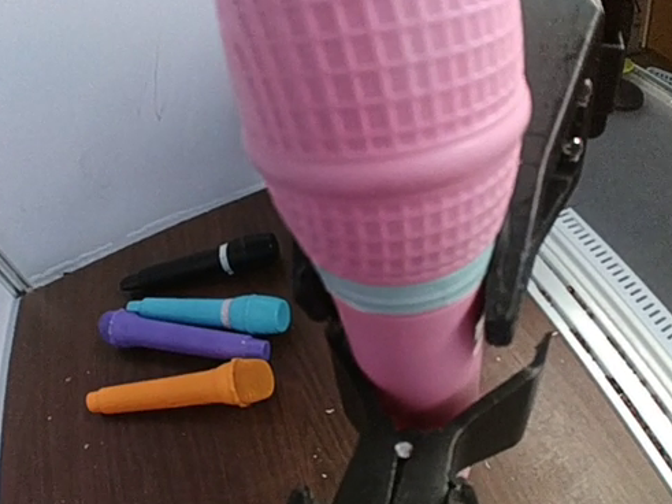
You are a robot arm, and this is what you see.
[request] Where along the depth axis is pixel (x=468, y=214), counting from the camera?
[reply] Estimated at 0.065 m.
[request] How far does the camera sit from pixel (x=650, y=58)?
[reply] Around 2.242 m.
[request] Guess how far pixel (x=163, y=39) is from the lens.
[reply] Maybe 0.575 m.
